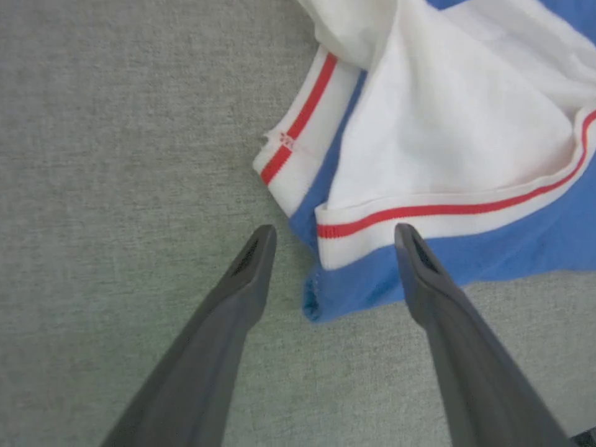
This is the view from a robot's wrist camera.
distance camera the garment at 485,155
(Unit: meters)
0.117 m
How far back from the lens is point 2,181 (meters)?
0.104 m
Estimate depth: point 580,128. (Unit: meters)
0.121 m
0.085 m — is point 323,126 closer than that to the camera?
nope
